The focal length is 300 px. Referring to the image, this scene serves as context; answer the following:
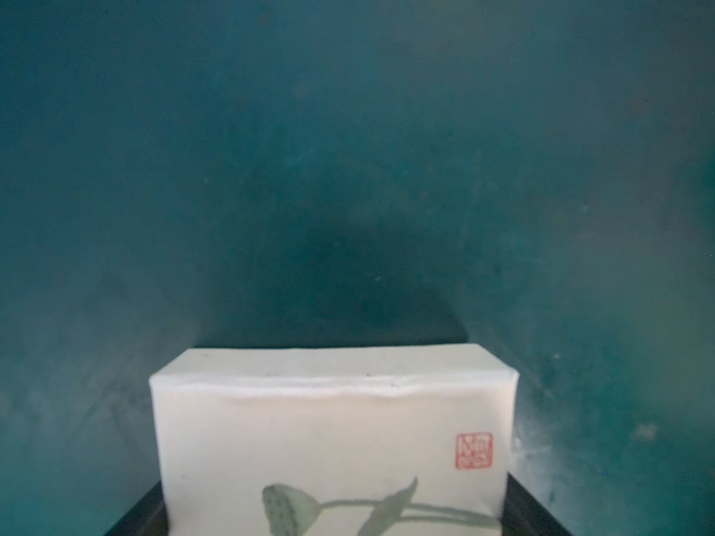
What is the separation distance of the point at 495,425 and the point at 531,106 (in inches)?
3.14

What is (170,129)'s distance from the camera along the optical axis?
0.265ft

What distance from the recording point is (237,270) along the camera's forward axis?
85mm

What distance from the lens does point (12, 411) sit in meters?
0.082

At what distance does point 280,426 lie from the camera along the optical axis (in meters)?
0.064

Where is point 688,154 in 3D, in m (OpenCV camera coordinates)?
(0.094, -0.030, 0.096)

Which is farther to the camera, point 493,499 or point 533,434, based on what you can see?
point 533,434

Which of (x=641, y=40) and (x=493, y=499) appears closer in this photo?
(x=493, y=499)

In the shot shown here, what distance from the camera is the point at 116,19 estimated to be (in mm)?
77

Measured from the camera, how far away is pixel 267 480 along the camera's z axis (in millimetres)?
65

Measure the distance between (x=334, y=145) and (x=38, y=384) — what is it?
0.366 feet

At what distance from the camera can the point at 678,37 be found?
0.092 m

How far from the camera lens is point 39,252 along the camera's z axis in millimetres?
79

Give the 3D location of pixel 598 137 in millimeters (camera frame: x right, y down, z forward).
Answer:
(67, -34, 93)

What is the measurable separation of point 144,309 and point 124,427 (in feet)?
0.120

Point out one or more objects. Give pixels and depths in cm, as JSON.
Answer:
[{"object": "white lid", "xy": [327, 441], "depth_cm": 6.5}]

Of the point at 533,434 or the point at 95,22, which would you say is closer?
the point at 95,22

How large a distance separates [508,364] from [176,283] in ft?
0.339
